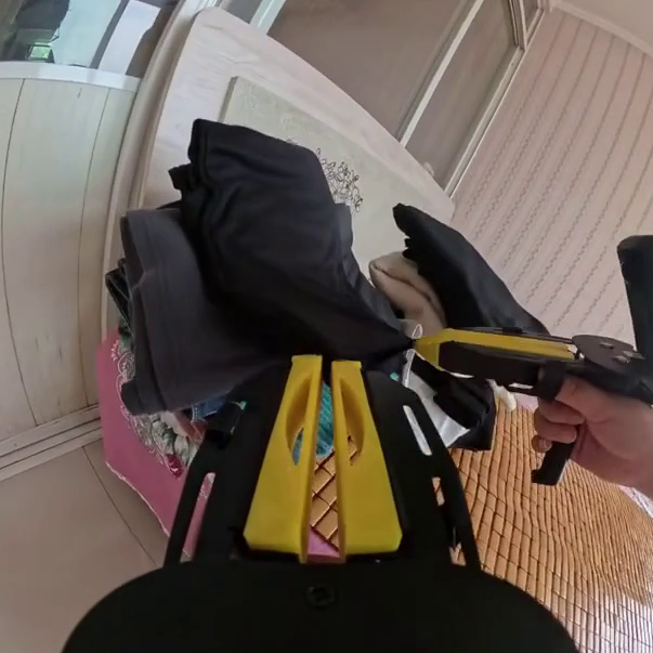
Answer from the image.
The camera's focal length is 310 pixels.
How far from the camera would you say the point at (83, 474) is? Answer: ~61.7 cm.
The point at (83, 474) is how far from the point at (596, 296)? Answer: ~254.2 cm.
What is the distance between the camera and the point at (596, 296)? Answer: ~143.1 cm.
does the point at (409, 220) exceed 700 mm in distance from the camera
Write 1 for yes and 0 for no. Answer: 0
